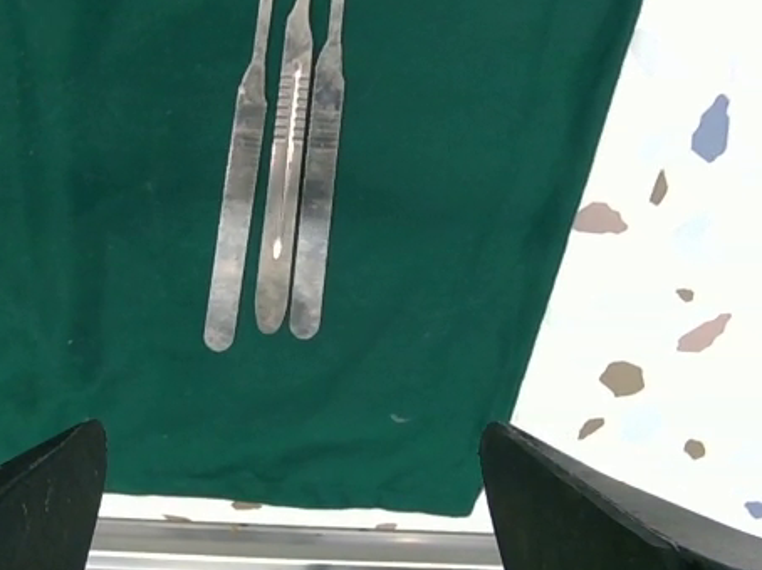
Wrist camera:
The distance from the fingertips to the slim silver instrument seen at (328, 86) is 11.5 cm.
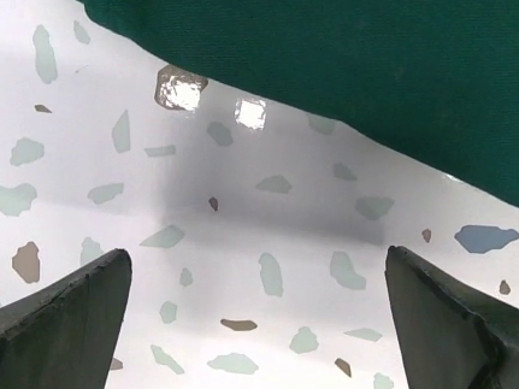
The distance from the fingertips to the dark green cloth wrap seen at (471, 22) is 9.0 cm.
